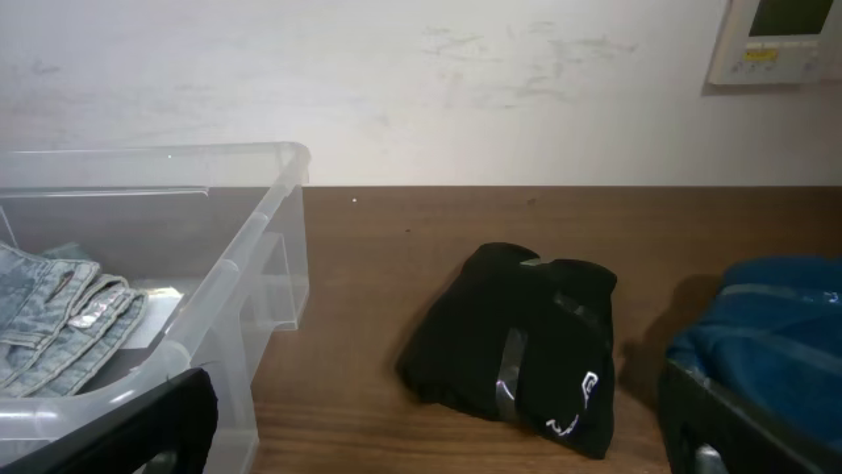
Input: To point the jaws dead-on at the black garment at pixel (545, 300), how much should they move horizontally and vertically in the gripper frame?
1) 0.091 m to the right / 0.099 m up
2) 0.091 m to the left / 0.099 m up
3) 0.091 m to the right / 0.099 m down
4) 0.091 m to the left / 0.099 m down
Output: 3
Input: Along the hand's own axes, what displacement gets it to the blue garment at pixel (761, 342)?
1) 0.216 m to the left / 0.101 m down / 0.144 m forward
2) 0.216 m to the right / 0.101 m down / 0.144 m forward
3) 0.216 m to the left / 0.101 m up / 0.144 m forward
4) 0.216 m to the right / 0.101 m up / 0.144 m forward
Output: 2
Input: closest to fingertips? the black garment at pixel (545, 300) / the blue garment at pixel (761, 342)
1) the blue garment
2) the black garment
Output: 2
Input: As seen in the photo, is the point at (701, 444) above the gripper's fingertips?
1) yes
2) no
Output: 2
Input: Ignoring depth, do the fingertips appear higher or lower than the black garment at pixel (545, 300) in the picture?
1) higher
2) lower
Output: 2
